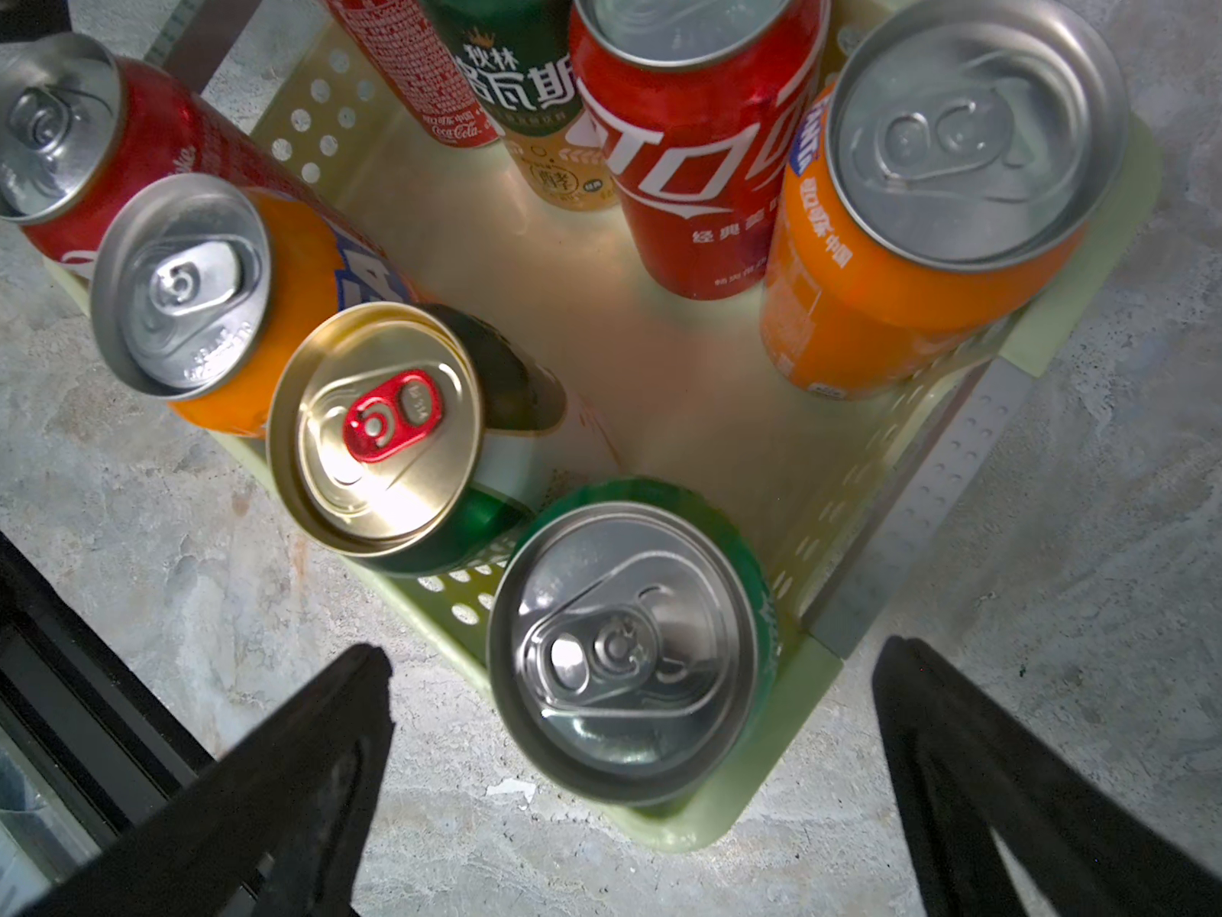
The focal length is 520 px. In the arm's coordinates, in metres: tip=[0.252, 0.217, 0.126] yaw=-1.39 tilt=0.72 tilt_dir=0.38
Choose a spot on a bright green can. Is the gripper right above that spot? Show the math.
Bright green can: at (628, 651)
Spot straight below the gripper: (655, 741)
Offset right in the image ≈ -0.004 m
Offset up in the image ≈ 0.015 m
Image right, in the arm's axes = (cos(yaw), sin(yaw)) = (cos(-1.39), sin(-1.39)) = (0.180, -0.984)
Image up, in the arm's axes = (-sin(yaw), cos(yaw)) = (0.984, 0.180)
Move = offset right · image right + offset up · image up = -0.004 · (0.180, -0.984) + 0.015 · (0.984, 0.180) = (0.014, 0.007) m
Target = tip + move = (0.252, 0.217) + (0.014, 0.007) = (0.266, 0.224) m
Length of the move = √(0.014² + 0.007²) = 0.016 m
Lined up (within 0.02 m)? 0.016 < 0.02, so yes
